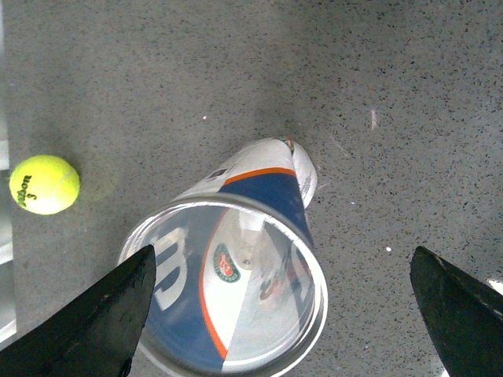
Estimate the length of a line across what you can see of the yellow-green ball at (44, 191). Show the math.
Real size ≈ 6.8 cm
Edges: (44, 155), (44, 214)
Size in the image = 214 - 155 = 59 px
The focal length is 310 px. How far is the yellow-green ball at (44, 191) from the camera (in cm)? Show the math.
Depth = focal length · real size / size in the image = 310 · 6.8 / 59 = 35.7 cm
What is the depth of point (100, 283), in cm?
7.9
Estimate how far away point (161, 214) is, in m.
0.107
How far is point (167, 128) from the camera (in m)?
0.342
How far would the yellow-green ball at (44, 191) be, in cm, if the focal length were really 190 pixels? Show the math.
Depth = focal length · real size / size in the image = 190 · 6.8 / 59 = 21.9 cm
